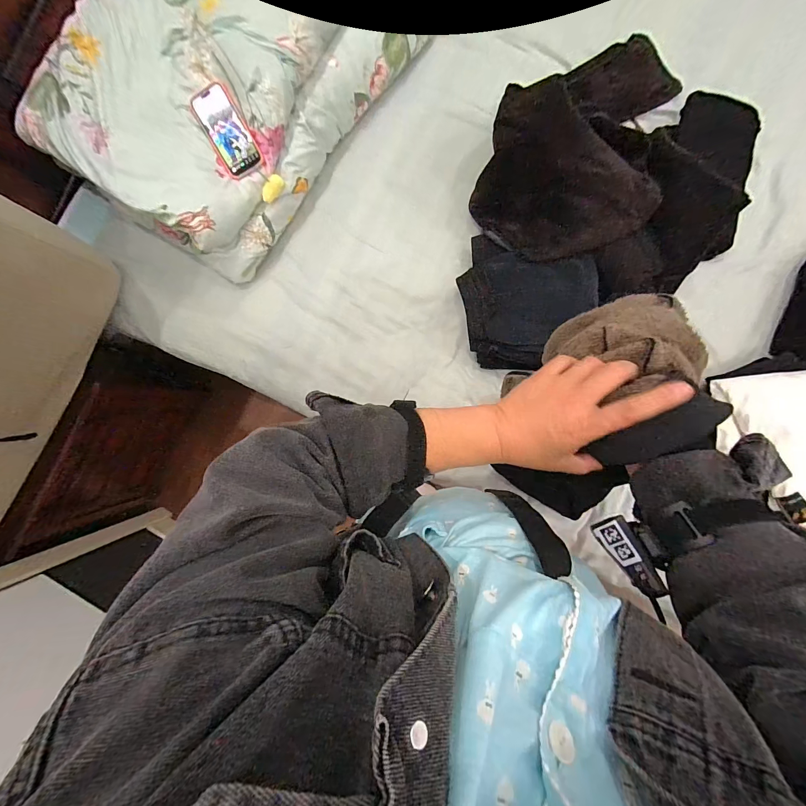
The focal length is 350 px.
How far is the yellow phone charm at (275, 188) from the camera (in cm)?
73.7
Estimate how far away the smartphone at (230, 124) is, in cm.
68.4
